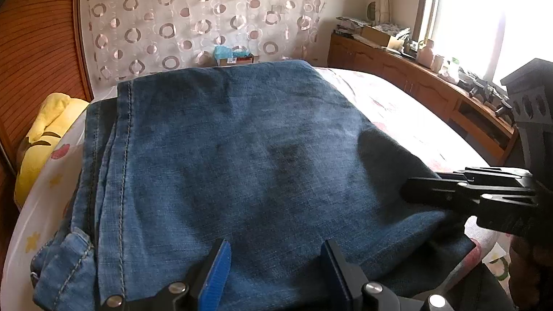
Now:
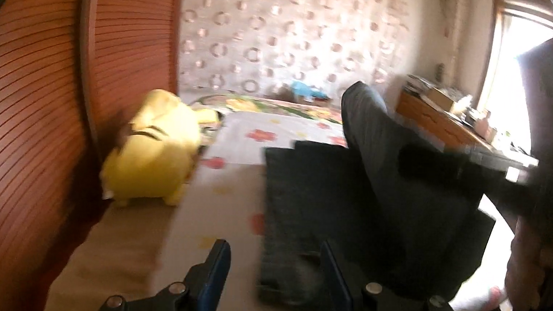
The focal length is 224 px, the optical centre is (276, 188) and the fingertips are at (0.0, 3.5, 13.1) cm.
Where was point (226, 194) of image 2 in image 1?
[57, 184]
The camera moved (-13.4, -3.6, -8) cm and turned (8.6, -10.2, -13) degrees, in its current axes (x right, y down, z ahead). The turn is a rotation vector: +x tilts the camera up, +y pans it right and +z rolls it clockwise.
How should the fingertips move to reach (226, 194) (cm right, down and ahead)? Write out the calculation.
In image 1: (57, 184)
Lens distortion: too large to triangulate
Estimated depth ≈ 26.9 cm
Right of the camera ≈ -6.2 cm
Down from the camera ≈ 0.7 cm
From the fingertips = (right, down, depth) − fingertips = (-6.2, 0.7, 26.9) − (0.0, 3.5, 13.1) = (-6.2, -2.8, 13.8) cm
Between the fingers? no
